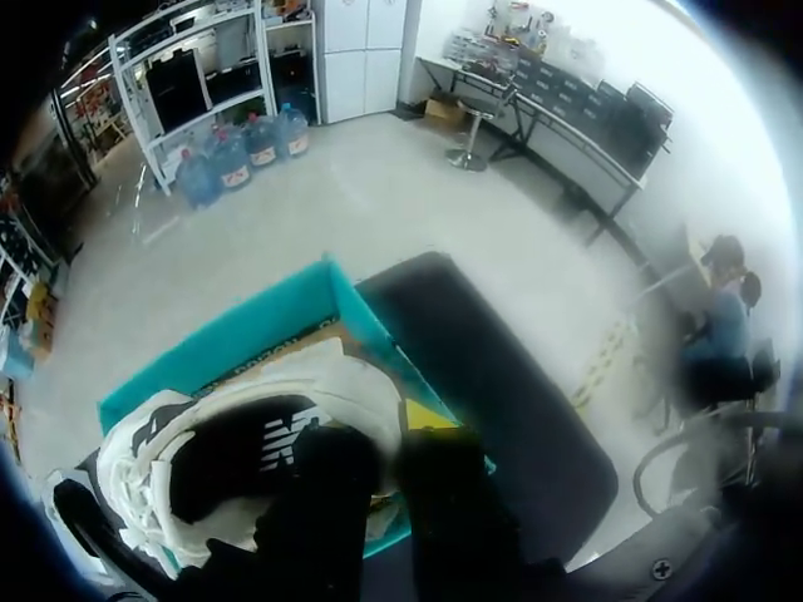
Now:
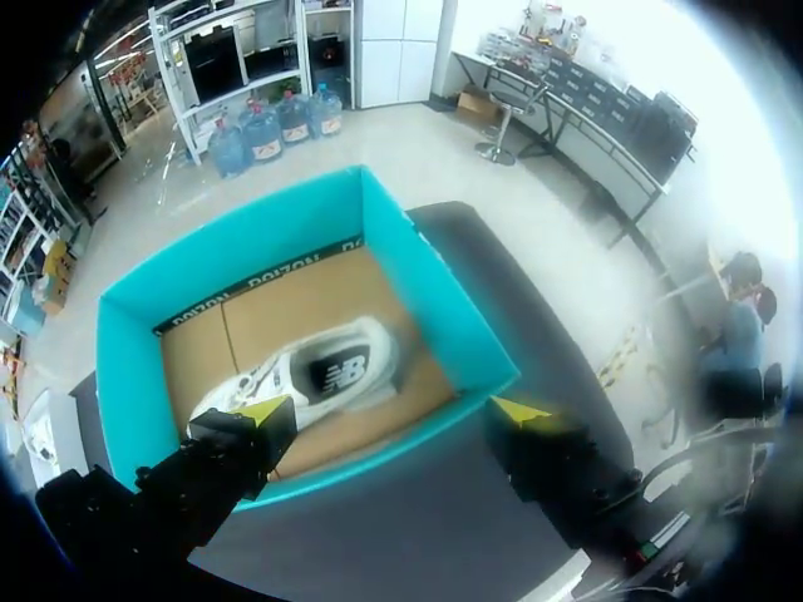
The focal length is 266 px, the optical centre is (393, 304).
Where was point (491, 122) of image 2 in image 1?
[460, 128]
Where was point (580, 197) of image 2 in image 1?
[554, 194]
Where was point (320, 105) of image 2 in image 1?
[285, 126]
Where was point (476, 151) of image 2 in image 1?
[446, 159]
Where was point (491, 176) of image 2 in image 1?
[463, 185]
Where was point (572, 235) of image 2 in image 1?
[549, 237]
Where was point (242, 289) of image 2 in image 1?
[229, 377]
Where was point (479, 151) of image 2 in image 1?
[450, 158]
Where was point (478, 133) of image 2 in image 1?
[448, 140]
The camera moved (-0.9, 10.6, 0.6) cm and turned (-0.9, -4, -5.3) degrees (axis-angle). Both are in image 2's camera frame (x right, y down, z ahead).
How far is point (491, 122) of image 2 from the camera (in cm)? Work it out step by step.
Match in image 1: (460, 128)
Lens distortion: too large to triangulate
Depth by eye ≈ 208.8 cm
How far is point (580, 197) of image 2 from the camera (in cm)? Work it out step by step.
Match in image 1: (554, 194)
Lens distortion: too large to triangulate
Depth by eye ≈ 180.8 cm
